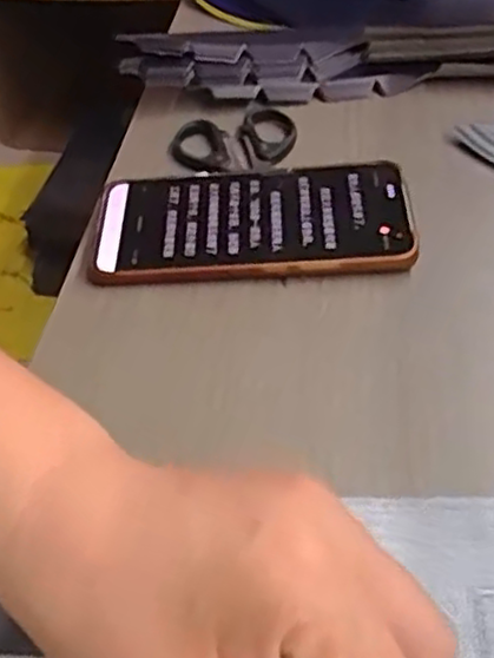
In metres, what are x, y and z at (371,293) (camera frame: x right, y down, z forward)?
(0.060, -0.018, 0.388)

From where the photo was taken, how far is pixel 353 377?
0.364m

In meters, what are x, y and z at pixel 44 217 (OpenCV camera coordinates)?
(-0.427, -0.236, 1.656)

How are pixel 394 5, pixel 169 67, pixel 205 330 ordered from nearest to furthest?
pixel 205 330 → pixel 169 67 → pixel 394 5

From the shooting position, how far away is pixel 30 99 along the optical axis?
5.864 ft

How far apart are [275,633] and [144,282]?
243mm

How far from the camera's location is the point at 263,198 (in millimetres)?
426

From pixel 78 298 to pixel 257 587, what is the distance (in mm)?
248

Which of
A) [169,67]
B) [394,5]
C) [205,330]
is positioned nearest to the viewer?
[205,330]

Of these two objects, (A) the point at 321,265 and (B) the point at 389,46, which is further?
(B) the point at 389,46

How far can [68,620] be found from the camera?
19.8cm

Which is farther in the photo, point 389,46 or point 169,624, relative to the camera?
point 389,46

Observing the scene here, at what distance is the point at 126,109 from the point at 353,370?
4.748 feet

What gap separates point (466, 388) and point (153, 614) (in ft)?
0.664

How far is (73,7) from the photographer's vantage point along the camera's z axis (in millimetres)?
1721

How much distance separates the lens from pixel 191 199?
0.428 m

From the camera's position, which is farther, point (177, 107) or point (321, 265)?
point (177, 107)

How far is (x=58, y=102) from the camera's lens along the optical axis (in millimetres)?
1754

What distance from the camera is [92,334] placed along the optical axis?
0.394m

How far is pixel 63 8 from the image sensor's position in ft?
5.715

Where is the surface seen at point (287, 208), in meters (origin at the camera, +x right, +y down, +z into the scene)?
(0.021, -0.064, 0.422)

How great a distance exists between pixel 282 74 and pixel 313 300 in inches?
7.87

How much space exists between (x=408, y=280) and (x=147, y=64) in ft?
0.761
